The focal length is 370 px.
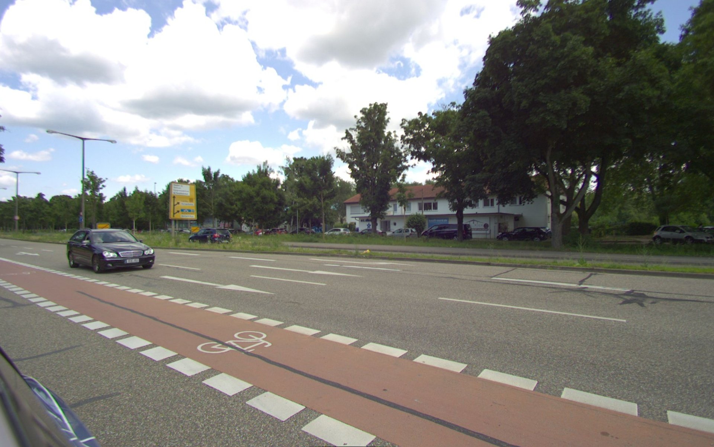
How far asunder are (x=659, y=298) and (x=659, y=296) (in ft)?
0.77

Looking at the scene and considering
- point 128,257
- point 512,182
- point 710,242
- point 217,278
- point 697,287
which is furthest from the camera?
point 710,242

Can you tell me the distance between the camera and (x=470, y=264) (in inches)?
516

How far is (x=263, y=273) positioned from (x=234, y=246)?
11.3 metres

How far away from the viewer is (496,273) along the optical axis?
10639 millimetres

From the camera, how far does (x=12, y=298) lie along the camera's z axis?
808 cm

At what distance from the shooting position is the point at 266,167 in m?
54.6

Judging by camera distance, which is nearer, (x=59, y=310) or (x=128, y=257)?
(x=59, y=310)

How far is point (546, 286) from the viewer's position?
8.45 m

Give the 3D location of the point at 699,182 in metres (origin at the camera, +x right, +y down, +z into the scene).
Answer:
(34.10, -3.81, 36.35)

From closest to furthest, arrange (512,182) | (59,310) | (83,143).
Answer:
(59,310), (512,182), (83,143)

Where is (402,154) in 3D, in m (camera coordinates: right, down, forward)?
(5.30, -6.81, 38.60)

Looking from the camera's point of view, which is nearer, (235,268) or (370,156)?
(235,268)

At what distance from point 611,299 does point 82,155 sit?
4293 cm

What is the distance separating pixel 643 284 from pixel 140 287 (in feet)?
39.5

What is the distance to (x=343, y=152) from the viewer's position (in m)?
39.1

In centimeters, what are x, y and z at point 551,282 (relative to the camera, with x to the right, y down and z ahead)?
(481, 140, 893)

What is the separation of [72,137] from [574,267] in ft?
138

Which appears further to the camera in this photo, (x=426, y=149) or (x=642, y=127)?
(x=426, y=149)

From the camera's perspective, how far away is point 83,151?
3590 centimetres

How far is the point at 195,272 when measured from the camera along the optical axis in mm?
12007

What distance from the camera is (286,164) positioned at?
66.2 meters

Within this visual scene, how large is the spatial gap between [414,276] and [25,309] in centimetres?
852
